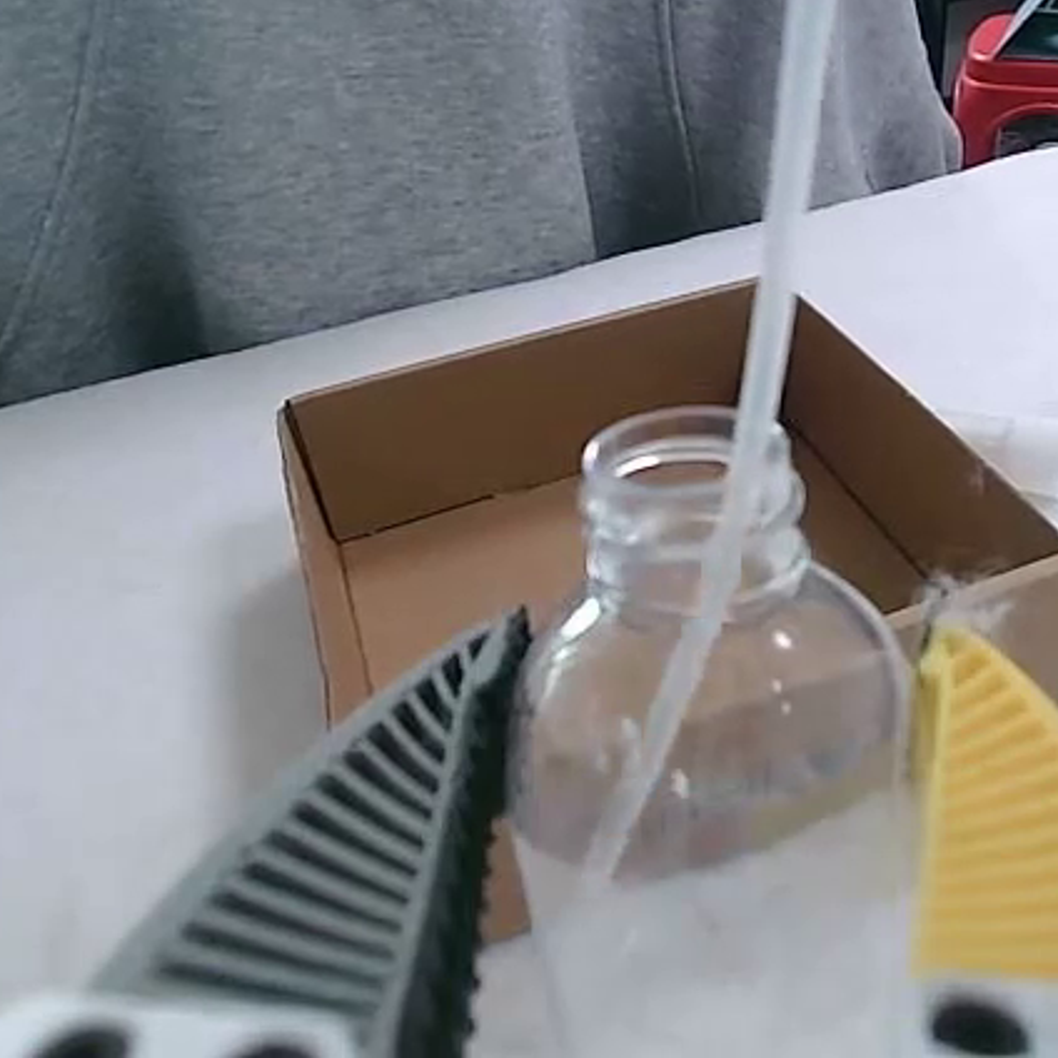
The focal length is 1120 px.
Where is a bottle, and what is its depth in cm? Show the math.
Location: (744, 931)
Opposite edges: (516, 736), (907, 730)
Apparent size = √((907 − 516)² + (736 − 730)²) = 391 px
Real size ≈ 4.1 cm
Depth = focal length × real size / apparent size = 1120 × 4.1 / 391 = 11.7 cm
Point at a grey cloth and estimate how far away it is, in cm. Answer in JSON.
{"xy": [178, 111], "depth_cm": 39.4}
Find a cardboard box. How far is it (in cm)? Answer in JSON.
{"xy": [432, 472], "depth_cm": 33.7}
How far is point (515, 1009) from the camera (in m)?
0.21
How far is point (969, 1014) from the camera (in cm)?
7.5
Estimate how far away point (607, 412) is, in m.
0.34
